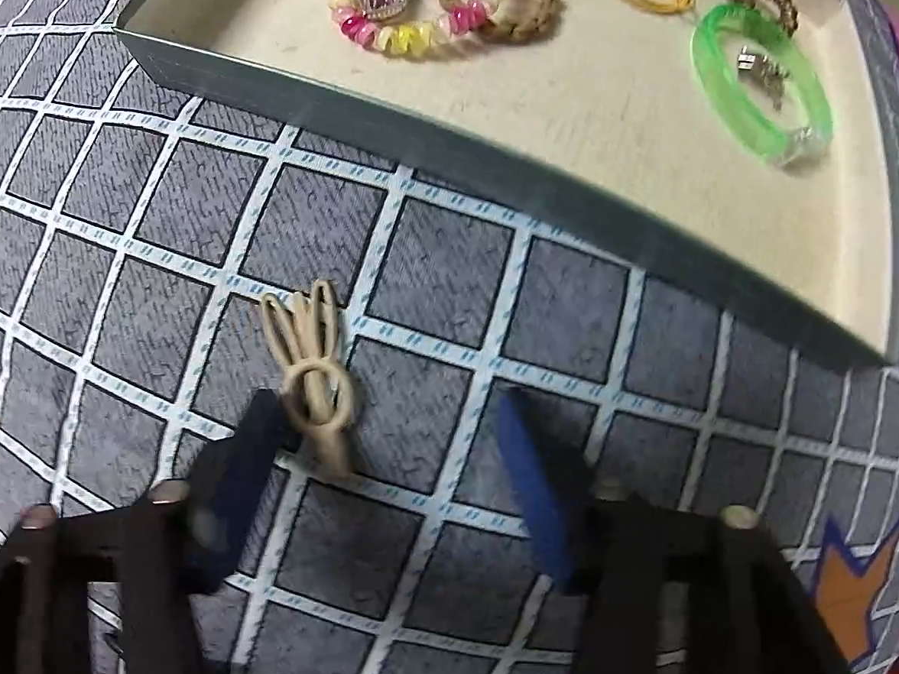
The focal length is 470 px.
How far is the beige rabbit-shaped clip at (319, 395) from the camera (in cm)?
12.8
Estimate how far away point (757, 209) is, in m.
0.13
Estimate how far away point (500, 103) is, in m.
0.14
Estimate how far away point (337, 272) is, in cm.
12.9
